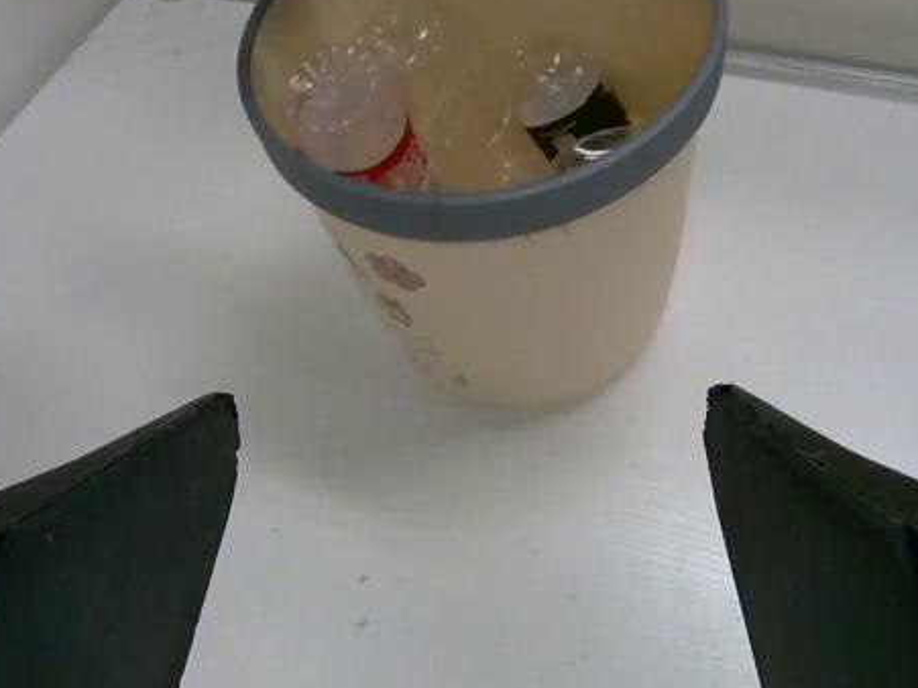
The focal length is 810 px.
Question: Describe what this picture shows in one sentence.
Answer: Between two dark gripper fingers, a cream-coloured bin with a grey rim and a faded flower pattern stands on a scuffed white surface with clear plastic bottles inside it.

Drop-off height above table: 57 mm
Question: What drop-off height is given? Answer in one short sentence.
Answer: The drop-off height given is 57 mm above the table.

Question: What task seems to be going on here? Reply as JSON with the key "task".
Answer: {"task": "putting empty plastic bottles into a bin, or taking them out"}

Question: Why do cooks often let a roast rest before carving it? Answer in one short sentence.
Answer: Resting helps the meat keep more of its juices when it is cut.

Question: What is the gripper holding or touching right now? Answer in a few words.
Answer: Nothing, it's empty.

Question: What is the forward (approach-axis) distance from the jaw tips to the bin at <536, 298>? Answer in a sentence.
Answer: Projected onto the approach axis, the distance from the fingertips to the bin at <536, 298> comes to 17.8 centimetres.

